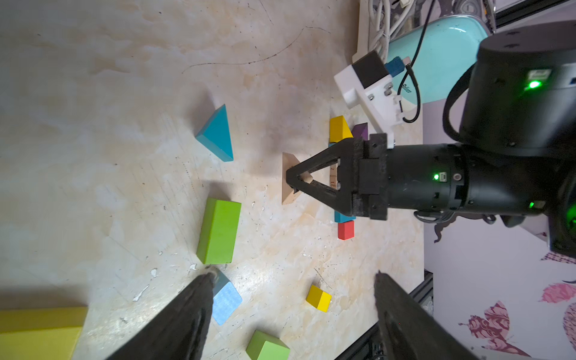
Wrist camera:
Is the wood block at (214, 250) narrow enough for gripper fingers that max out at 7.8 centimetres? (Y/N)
Y
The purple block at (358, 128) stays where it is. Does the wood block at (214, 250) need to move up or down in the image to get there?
up
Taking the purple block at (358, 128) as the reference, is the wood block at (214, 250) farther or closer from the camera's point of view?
closer
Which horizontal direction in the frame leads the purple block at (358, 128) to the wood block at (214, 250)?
left
